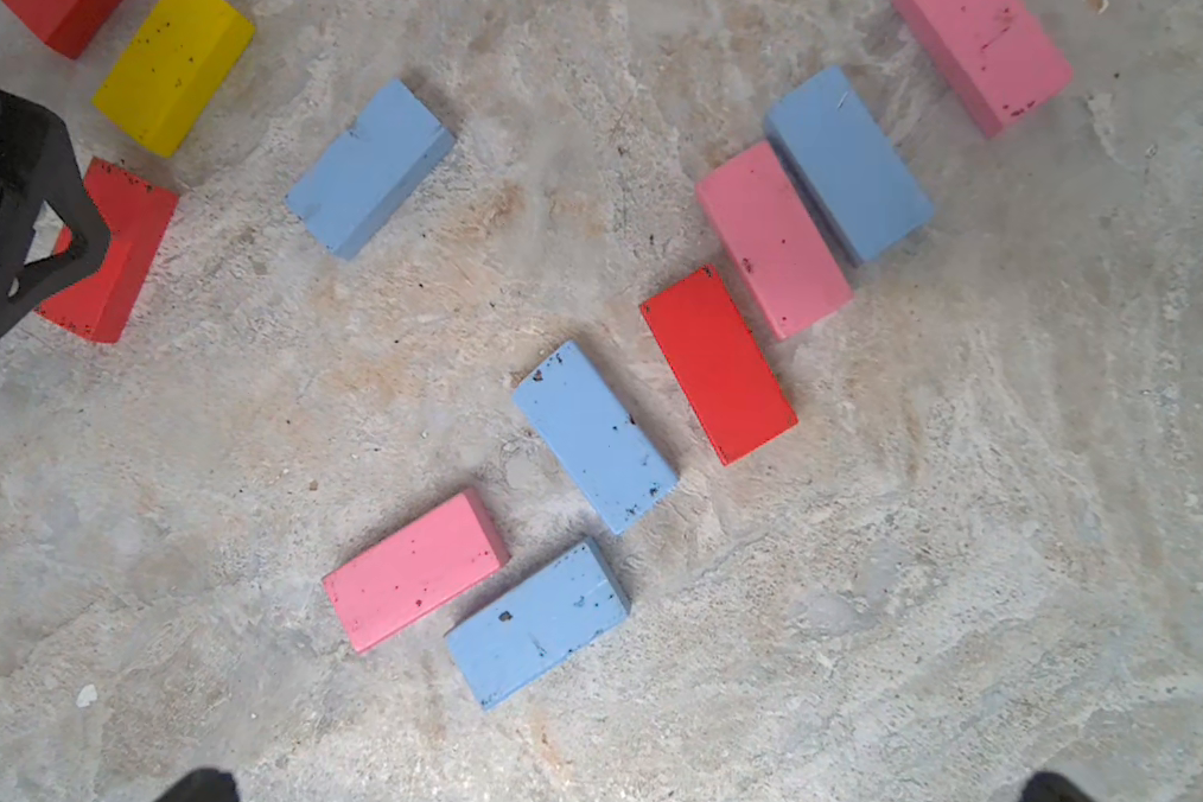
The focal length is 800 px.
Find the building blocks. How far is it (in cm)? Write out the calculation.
Position in the image: (593, 434)
Opposite edges: (539, 366), (648, 510)
Span in pixels = √((648 - 539)² + (510 - 366)²) = 181 px
Real span ≈ 6.0 cm
Distance = focal length · real span / span in pixels = 800 · 6.0 / 181 = 26.5 cm
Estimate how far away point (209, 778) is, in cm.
9.1
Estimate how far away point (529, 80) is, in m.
0.304
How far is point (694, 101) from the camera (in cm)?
29.6
